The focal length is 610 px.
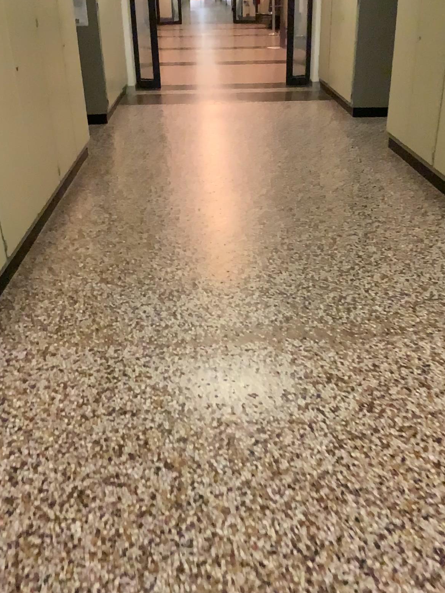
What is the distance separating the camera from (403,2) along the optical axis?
4423 millimetres

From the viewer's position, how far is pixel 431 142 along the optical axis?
13.8ft

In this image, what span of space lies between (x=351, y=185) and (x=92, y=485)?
10.3 ft

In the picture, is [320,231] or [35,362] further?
[320,231]

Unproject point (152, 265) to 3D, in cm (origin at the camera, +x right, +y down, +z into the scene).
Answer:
(-38, -17, 326)

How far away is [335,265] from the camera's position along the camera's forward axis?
3200 millimetres

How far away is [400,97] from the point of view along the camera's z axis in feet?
15.4

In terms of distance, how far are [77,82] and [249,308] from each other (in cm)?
277

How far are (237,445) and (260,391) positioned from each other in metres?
0.31

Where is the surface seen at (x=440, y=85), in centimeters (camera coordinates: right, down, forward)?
(147, -142, 402)

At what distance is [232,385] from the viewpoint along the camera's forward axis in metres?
2.30

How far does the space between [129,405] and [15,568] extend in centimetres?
70

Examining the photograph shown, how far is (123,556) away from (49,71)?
122 inches

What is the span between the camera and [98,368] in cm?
241

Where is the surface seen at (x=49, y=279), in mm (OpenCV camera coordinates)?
(-884, -86, 3136)

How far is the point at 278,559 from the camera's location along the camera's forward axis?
1.61 metres

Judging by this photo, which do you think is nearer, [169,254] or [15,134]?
[15,134]

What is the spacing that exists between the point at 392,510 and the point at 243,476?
45 cm

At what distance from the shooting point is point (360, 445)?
78.0 inches

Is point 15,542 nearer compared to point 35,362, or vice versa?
point 15,542

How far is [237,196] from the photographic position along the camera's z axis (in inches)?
165

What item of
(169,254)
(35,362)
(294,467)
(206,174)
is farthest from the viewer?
(206,174)

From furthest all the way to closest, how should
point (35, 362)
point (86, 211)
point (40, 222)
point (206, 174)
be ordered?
1. point (206, 174)
2. point (86, 211)
3. point (40, 222)
4. point (35, 362)
